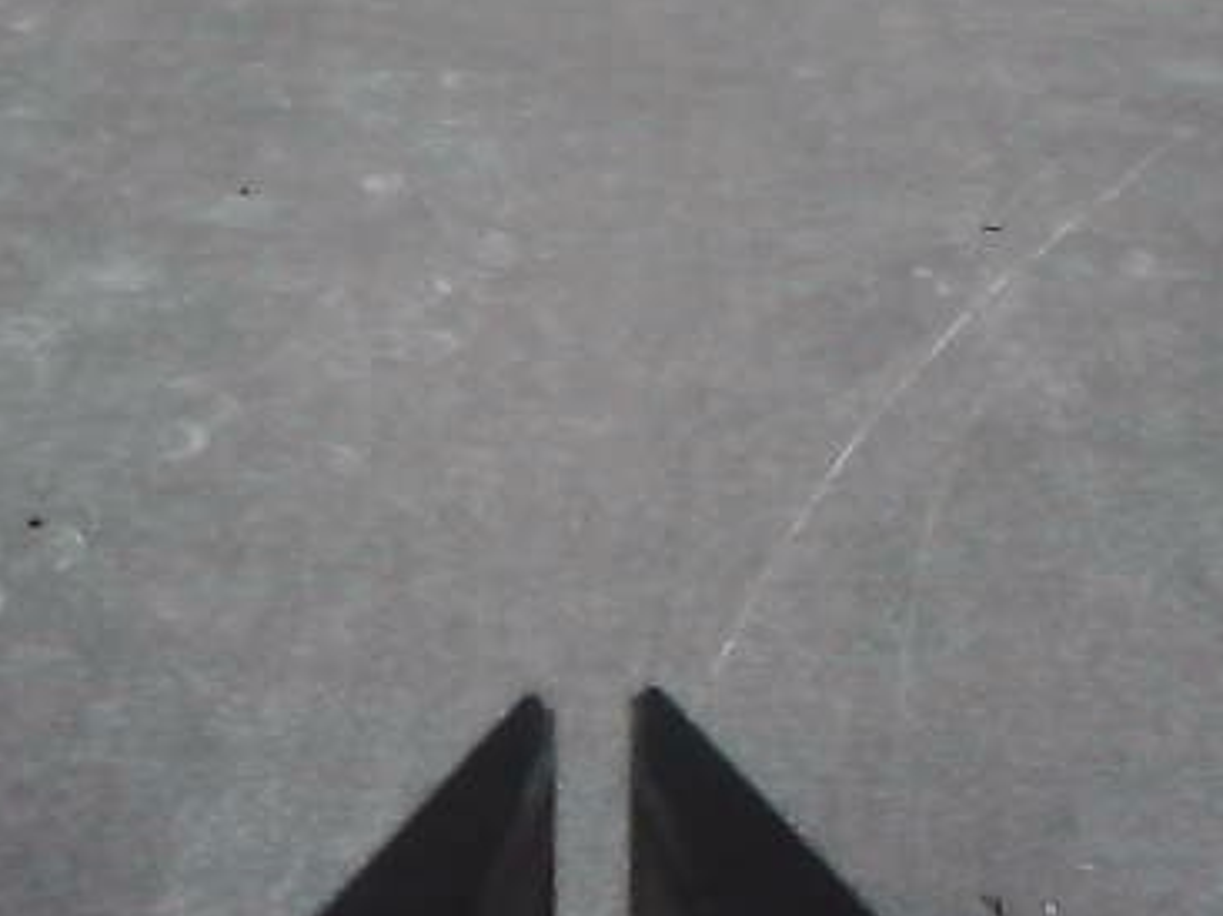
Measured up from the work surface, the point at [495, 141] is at 0.000 m.
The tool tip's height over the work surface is 0.115 m.
